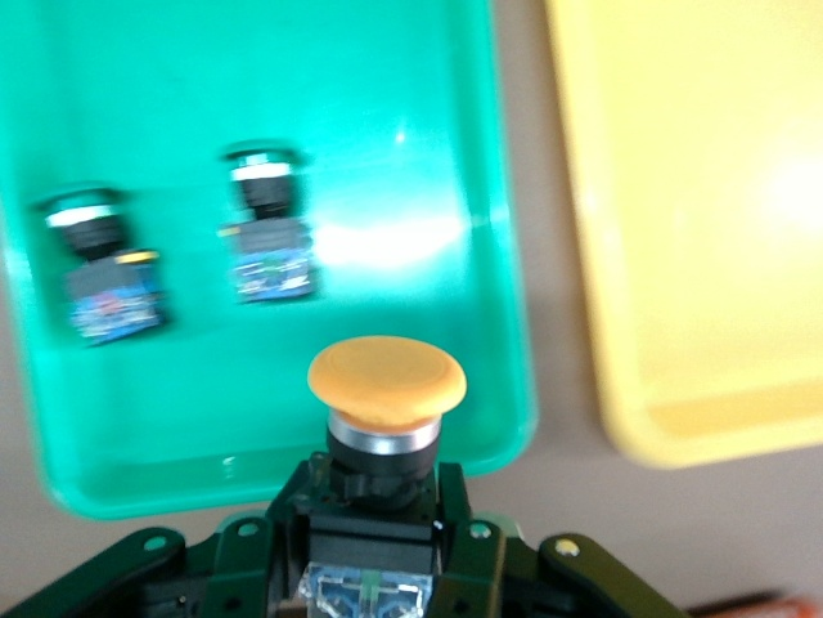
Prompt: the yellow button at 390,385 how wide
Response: about 1.6 inches

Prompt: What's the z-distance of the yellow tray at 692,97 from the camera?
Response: about 10.7 inches

